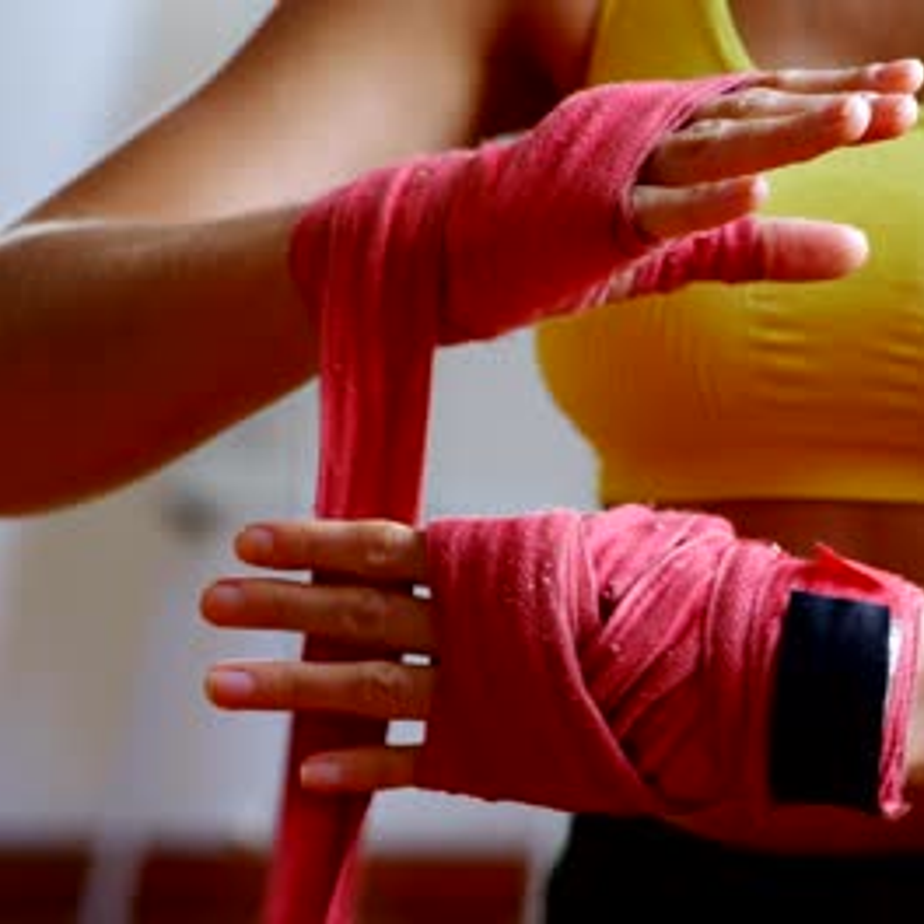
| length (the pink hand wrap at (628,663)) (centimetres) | 15.0 |
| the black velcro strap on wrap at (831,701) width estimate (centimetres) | 3.4 |
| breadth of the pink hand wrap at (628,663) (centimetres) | 9.6 |
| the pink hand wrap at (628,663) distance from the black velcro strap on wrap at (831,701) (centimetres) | 6.5 |
